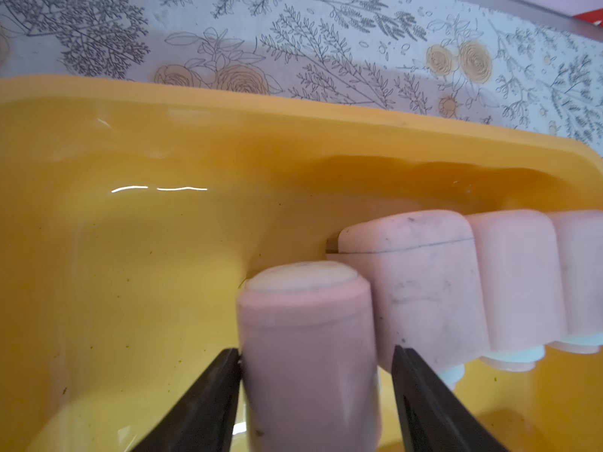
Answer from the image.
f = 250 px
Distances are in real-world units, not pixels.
the spot at (380, 31)–the spot at (67, 429) distance: 32.2 cm.
camera-to-spot at (267, 245) distance: 17.2 cm.
camera-to-spot at (531, 293) distance: 12.0 cm.
depth of the spot at (380, 31): 20.4 cm.
distance from camera to the spot at (187, 406): 7.0 cm.
depth to the spot at (67, 429): 14.5 cm.
depth of the spot at (236, 323): 16.6 cm.
depth at the spot at (50, 385): 14.2 cm.
